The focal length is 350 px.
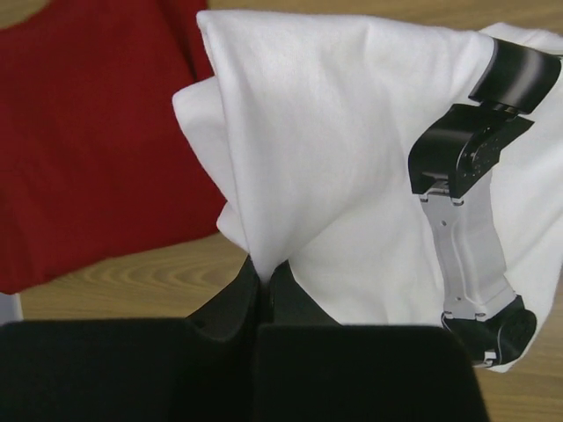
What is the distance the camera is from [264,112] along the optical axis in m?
0.12

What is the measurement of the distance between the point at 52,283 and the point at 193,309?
16.2 cm

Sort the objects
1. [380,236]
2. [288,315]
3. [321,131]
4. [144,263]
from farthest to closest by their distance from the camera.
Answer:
[144,263] > [380,236] > [321,131] > [288,315]

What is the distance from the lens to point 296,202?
13.7cm

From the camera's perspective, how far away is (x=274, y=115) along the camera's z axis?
4.93 inches

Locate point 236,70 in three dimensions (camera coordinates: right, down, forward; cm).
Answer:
(-1.6, -4.8, 11.3)

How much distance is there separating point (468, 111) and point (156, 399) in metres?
0.17

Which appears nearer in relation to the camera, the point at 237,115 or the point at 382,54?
the point at 237,115

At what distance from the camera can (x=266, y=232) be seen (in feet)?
0.41

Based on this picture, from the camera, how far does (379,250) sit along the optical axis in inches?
7.00

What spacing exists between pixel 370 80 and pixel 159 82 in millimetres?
179

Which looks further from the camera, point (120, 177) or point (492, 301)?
point (120, 177)

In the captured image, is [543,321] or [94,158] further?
[94,158]

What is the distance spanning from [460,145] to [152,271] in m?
0.27

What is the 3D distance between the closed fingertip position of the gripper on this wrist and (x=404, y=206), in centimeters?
8.0

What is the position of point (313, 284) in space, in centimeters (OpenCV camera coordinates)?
(1.4, 3.2, 16.2)

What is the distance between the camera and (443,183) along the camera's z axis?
16.4cm

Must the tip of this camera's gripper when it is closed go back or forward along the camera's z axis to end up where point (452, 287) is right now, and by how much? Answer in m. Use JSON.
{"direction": "forward", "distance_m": 0.038}

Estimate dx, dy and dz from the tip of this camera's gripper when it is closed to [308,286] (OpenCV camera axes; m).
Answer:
(0.018, 0.014, 0.011)

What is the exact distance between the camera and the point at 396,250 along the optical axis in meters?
0.18

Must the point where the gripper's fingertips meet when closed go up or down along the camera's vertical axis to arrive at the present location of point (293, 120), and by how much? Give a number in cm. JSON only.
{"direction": "up", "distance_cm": 5.5}

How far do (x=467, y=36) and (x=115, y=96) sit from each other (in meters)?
0.24

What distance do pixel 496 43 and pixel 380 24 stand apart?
0.06m

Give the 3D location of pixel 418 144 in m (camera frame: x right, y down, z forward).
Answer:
(0.065, -0.034, 0.166)

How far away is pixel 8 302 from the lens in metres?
0.38

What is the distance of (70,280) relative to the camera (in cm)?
34.5

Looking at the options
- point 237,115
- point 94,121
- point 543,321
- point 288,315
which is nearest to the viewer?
point 288,315
